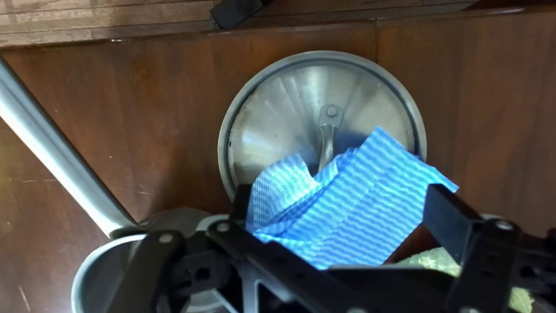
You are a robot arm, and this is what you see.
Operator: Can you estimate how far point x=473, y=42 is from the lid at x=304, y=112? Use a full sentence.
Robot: The 3D distance between the lid at x=304, y=112 and point x=473, y=42 comes to 152 millimeters.
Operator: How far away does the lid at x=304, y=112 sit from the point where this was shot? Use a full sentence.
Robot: From the lens, the lid at x=304, y=112 is about 291 millimeters away.
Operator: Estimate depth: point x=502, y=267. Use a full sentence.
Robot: From the lens, point x=502, y=267 is about 87 millimeters away.
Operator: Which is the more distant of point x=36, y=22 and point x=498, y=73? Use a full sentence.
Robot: Of point x=36, y=22 and point x=498, y=73, the one with the larger depth is point x=36, y=22.
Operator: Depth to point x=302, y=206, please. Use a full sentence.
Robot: The photo places point x=302, y=206 at a depth of 238 millimeters.
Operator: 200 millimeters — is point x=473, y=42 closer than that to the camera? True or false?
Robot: false
